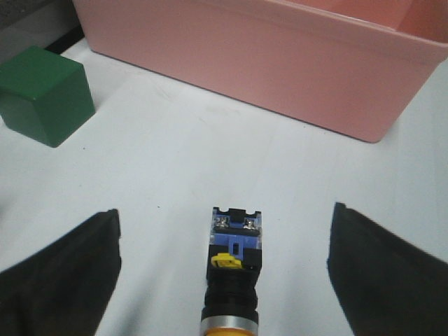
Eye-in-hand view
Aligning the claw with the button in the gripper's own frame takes 5 millimetres right and 50 millimetres down.
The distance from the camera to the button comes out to 181 millimetres.
